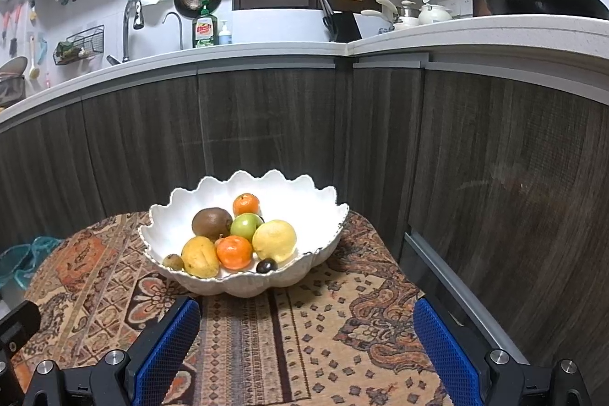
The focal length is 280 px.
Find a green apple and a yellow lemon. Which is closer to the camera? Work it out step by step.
Green apple: pixel (247, 226), depth ~ 37.6 cm
Yellow lemon: pixel (274, 240), depth ~ 34.1 cm
Comparison: 34.1 < 37.6
Closer: yellow lemon
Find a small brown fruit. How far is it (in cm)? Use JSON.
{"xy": [174, 262], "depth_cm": 30.6}
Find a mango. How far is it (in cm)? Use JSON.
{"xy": [200, 256], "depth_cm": 32.5}
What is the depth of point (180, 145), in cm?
76.1
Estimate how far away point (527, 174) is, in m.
0.25
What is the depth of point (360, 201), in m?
0.81
